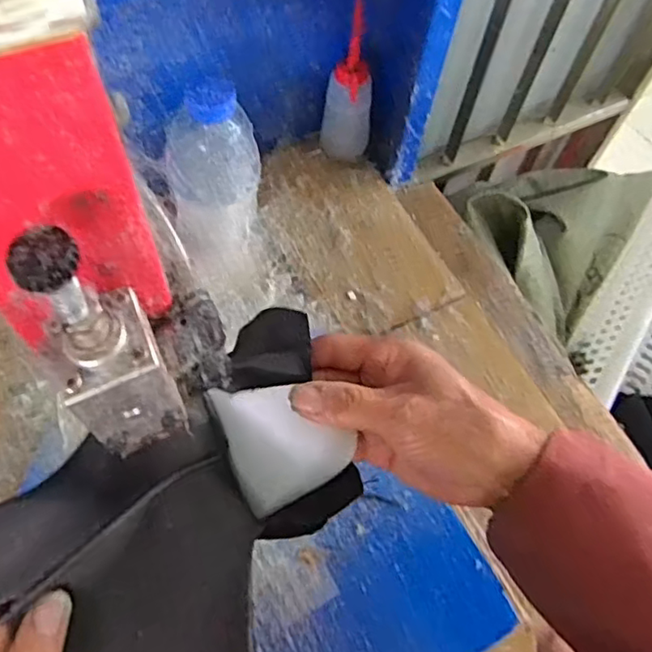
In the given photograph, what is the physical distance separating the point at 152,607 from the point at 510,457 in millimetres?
194

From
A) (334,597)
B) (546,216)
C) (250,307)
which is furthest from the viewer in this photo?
(546,216)

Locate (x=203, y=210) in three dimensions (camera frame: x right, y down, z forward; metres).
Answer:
(-0.112, -0.106, 0.532)

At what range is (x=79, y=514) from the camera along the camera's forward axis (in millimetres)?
321

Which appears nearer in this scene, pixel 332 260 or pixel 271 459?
pixel 271 459

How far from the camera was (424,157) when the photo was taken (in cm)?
93.0

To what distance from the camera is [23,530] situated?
31.1 centimetres

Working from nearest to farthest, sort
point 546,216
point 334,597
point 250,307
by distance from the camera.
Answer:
point 334,597 < point 250,307 < point 546,216

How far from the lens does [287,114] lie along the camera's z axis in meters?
0.618

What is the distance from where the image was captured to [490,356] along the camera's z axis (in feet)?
1.872

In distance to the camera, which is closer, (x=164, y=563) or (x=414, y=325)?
(x=164, y=563)

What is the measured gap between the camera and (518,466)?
33.3 centimetres

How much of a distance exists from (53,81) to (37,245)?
0.045 metres

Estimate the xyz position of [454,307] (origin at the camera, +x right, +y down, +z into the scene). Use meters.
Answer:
(0.119, -0.022, 0.587)

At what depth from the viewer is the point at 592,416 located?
1.857 feet

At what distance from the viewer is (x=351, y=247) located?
0.612m

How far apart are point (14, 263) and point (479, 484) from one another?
26.4 centimetres

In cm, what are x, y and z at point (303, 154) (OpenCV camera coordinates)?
(-2.6, -19.4, 65.2)

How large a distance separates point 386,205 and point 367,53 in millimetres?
160

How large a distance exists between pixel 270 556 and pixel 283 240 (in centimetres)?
28.7

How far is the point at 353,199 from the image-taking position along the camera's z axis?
634 mm

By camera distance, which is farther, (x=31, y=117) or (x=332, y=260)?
(x=332, y=260)

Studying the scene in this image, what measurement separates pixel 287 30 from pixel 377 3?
0.318 ft
